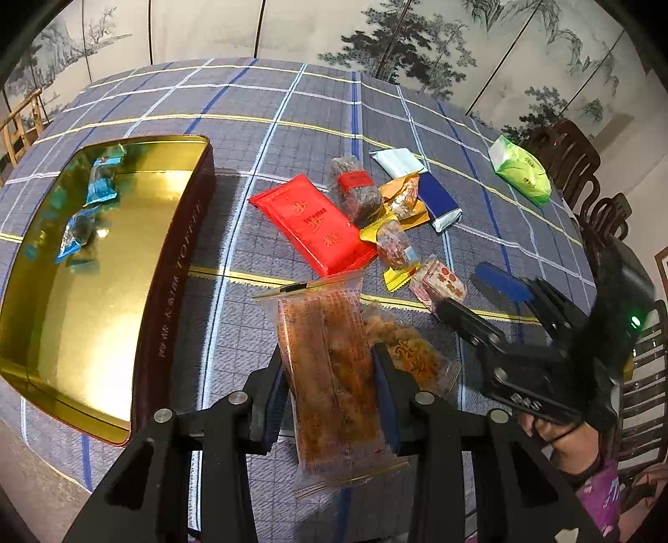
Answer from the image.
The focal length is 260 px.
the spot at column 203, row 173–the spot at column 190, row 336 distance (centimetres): 12
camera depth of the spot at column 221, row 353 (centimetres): 16
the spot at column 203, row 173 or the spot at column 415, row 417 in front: spot at column 415, row 417
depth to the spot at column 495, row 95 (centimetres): 77
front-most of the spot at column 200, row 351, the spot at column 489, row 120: spot at column 200, row 351
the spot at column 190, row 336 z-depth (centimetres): 16
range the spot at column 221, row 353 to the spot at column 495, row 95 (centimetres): 140
